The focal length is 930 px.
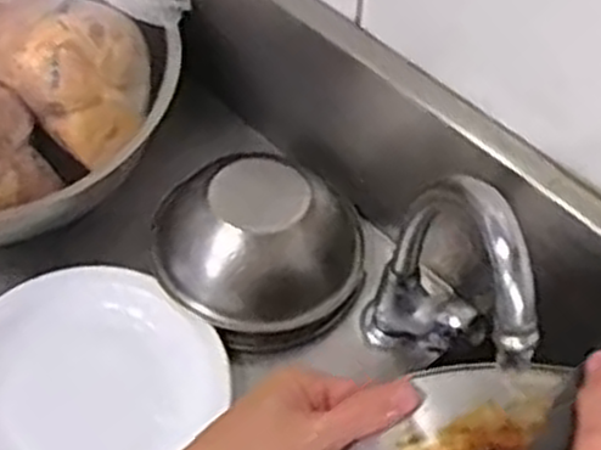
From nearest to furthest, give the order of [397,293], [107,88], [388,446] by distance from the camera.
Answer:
[388,446]
[397,293]
[107,88]

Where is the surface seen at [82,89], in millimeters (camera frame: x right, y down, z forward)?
(-155, -96, 656)

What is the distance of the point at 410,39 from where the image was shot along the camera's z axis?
594 millimetres

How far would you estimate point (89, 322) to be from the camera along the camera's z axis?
633mm

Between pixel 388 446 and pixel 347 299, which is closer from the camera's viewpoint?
pixel 388 446

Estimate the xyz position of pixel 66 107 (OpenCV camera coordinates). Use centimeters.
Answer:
(-16.6, -8.4, 65.5)

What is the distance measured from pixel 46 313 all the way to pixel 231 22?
25.5cm

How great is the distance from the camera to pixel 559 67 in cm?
52.0

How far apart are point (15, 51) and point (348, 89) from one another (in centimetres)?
24.6

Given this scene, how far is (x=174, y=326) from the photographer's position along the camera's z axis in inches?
25.26

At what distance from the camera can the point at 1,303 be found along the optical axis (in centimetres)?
62.7

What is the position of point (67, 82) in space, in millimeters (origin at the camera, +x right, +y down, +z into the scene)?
(-163, -100, 645)

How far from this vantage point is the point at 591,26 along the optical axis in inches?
19.22

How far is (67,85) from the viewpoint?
64.5cm

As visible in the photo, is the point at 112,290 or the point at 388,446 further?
the point at 112,290

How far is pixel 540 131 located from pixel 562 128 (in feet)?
0.061

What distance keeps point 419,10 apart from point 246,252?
0.191 meters

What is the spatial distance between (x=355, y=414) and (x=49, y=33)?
361 millimetres

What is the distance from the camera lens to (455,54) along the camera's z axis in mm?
575

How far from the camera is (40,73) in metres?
0.640

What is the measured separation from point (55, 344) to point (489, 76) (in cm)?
33.4

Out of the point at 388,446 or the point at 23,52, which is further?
the point at 23,52

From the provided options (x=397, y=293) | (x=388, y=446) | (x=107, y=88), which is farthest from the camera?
(x=107, y=88)
